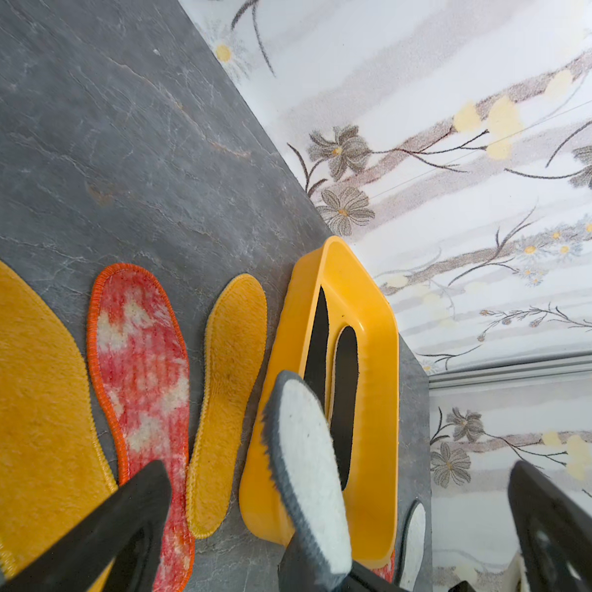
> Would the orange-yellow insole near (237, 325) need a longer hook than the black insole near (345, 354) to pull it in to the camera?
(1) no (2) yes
(1)
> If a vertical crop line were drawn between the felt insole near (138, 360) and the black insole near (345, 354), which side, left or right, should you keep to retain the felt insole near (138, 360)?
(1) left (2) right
(1)
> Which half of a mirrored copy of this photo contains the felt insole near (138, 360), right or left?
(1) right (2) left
(1)
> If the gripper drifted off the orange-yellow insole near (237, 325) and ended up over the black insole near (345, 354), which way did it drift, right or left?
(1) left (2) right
(2)
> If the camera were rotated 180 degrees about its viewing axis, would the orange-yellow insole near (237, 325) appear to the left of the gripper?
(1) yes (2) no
(2)
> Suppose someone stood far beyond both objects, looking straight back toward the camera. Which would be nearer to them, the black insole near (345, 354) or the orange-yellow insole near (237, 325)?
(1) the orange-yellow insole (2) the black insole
(2)
